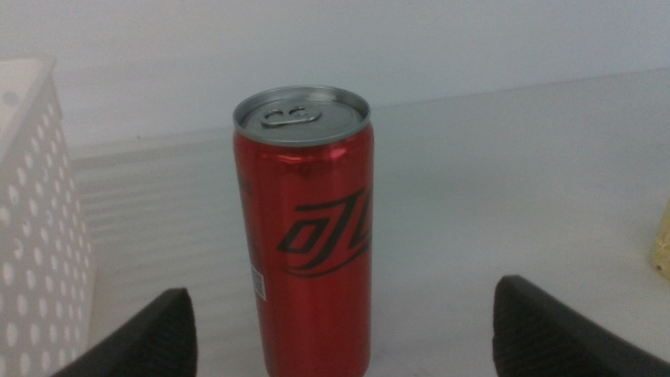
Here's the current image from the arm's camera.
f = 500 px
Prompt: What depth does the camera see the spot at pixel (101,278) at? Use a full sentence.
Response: The estimated depth of the spot at pixel (101,278) from the camera is 13.5 inches.

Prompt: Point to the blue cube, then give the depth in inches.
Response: I can't tell, because I don't see any blue cube.

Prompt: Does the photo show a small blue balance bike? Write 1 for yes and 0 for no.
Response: 0

